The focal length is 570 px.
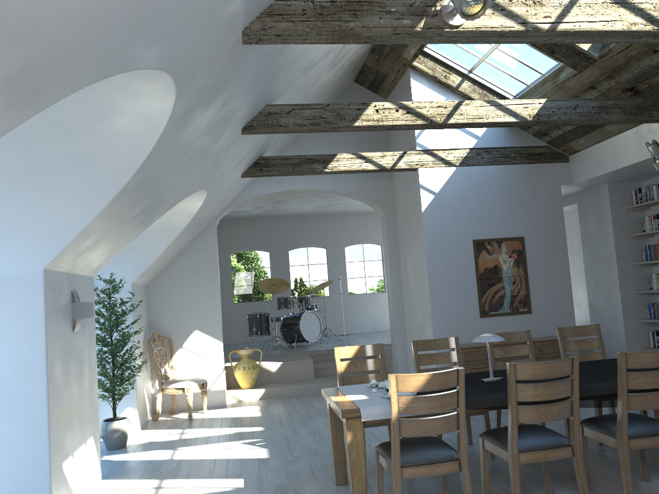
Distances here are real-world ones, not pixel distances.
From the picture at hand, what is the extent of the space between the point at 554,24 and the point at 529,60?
344 cm

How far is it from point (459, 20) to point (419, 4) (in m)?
0.27

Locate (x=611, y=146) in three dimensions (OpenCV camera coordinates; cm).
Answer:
(352, -125, 711)

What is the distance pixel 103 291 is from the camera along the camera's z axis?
622 centimetres

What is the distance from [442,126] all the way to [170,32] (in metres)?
3.61

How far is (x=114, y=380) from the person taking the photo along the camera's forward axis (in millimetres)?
6091

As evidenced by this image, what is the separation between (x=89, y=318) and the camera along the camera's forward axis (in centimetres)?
496

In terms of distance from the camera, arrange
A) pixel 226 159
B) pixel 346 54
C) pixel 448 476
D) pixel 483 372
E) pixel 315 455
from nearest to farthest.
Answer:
1. pixel 448 476
2. pixel 483 372
3. pixel 315 455
4. pixel 226 159
5. pixel 346 54

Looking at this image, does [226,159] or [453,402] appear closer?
[453,402]

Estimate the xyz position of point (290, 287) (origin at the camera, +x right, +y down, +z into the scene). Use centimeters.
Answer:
(-93, 96, 1366)

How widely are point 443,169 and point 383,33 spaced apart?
4.30 metres

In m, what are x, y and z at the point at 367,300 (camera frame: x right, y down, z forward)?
(0.92, 1.31, 13.92)

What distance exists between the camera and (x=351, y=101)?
29.3 ft

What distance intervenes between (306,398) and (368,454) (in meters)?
3.20

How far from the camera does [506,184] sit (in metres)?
7.82

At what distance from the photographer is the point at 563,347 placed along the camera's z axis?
5.59 metres

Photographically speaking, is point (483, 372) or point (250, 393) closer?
point (483, 372)

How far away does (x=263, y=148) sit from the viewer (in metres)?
7.13

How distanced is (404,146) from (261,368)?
4.09m

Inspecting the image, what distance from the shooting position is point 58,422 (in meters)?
3.98

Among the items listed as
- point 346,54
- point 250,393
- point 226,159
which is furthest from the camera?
point 250,393

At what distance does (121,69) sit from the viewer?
101 inches
